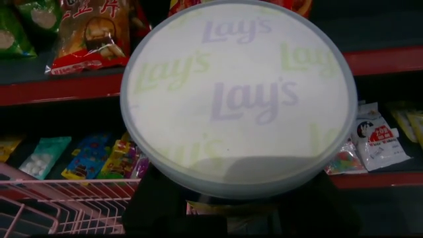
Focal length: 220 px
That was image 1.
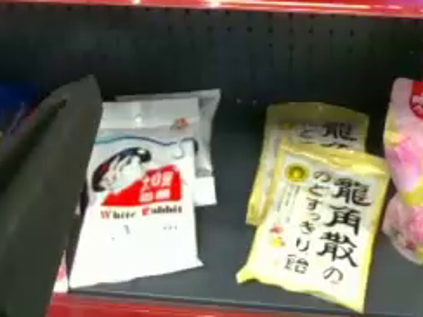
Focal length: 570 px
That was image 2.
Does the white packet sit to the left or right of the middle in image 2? left
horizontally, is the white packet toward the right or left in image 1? right
